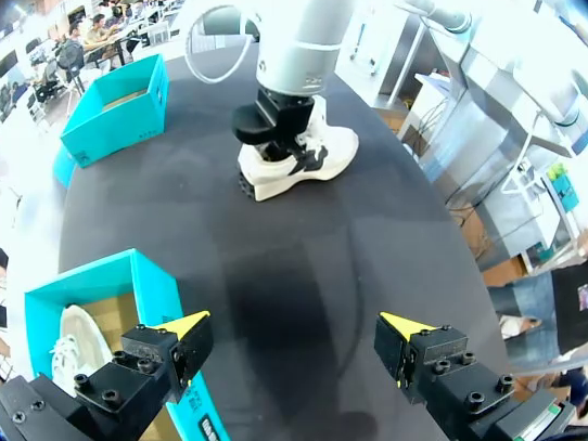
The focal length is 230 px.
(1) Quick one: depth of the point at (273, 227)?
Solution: 16.8 in
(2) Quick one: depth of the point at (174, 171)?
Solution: 18.4 in
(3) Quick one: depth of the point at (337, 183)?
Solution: 19.4 in
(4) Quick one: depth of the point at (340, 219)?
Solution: 17.7 in
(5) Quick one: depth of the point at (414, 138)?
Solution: 50.1 in
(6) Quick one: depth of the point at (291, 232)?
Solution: 16.8 in
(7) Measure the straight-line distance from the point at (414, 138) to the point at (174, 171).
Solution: 54.9 in
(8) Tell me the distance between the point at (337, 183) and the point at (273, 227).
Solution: 6.9 in
